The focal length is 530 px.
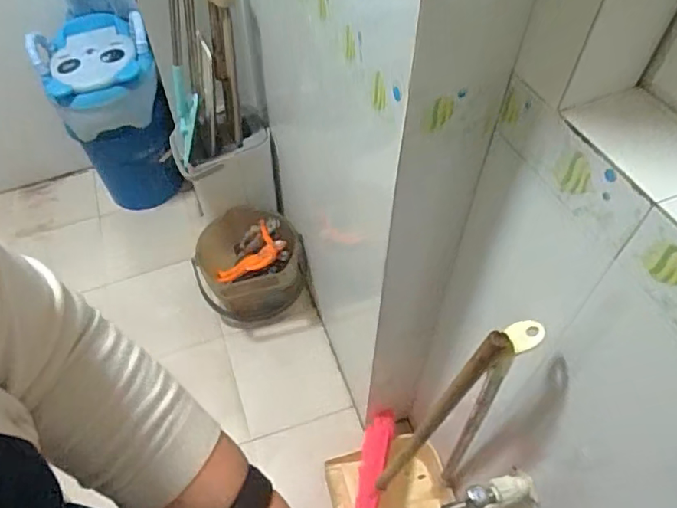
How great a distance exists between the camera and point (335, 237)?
1.415 m

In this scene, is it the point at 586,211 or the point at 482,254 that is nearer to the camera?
the point at 586,211

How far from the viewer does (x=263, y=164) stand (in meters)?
1.483

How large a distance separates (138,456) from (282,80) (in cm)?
105.0

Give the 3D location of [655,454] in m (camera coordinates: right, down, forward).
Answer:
(0.403, 0.262, 0.763)

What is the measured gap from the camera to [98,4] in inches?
55.79

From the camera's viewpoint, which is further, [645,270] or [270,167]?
[270,167]

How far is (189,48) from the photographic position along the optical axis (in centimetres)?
120.1

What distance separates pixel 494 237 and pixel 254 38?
0.722m

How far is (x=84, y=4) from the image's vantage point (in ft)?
4.603

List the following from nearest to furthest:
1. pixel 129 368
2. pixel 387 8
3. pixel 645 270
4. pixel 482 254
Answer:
1. pixel 129 368
2. pixel 645 270
3. pixel 482 254
4. pixel 387 8

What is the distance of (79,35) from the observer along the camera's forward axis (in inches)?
49.49

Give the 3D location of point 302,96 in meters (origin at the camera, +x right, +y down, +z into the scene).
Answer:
(-0.091, -0.374, 1.251)

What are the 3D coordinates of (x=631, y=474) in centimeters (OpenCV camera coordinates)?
(39.4, 30.4, 80.2)

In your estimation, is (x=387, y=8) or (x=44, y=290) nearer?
(x=44, y=290)

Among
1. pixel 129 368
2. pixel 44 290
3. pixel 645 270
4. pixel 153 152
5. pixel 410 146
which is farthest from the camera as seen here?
pixel 153 152

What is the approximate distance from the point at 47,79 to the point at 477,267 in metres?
1.163

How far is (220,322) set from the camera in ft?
4.684

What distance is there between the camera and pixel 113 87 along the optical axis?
3.966ft

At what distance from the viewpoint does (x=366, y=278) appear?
4.636 feet

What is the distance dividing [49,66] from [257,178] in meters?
0.625

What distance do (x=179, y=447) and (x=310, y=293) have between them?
1086 millimetres

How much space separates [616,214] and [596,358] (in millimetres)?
320
